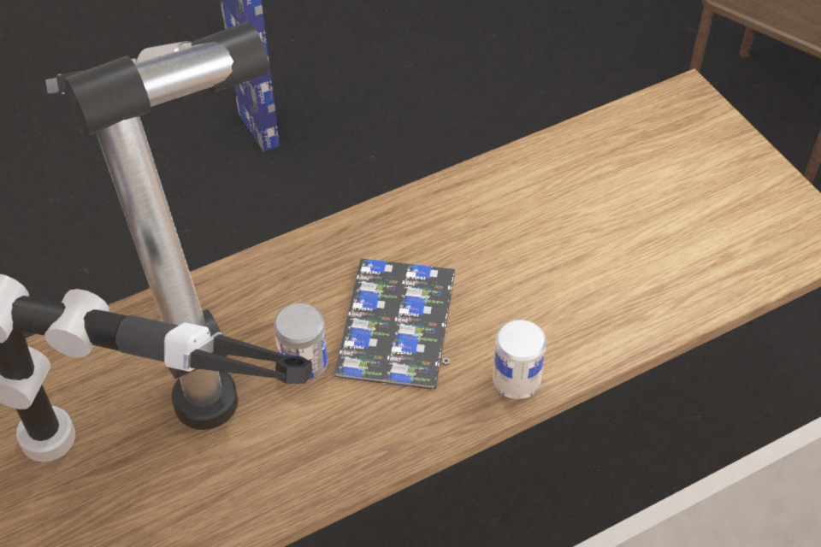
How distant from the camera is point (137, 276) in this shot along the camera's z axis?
10.218 feet

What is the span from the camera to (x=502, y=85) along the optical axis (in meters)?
3.546

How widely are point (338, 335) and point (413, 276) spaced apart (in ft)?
0.530

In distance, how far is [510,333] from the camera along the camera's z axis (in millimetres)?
1786

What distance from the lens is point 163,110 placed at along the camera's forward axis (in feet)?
11.444

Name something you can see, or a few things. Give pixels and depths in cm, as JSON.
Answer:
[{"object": "nut", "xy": [294, 369], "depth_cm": 146.3}, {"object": "can", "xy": [518, 359], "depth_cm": 176.0}]

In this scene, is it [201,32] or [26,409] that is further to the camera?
[201,32]

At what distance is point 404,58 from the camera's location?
361.9cm

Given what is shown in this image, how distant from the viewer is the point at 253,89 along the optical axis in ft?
10.509

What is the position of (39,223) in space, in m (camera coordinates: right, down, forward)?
(-0.979, -0.132, 3.227)

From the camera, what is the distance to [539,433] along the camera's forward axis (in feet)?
9.255

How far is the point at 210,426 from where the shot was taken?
5.923 feet

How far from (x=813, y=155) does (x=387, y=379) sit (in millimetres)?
1781

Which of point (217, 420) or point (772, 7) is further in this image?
point (772, 7)

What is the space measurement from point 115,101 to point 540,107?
218.3 centimetres

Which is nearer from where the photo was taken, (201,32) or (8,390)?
(8,390)

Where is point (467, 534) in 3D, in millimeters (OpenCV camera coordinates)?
(124, 570, 2664)

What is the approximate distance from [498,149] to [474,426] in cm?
57.4
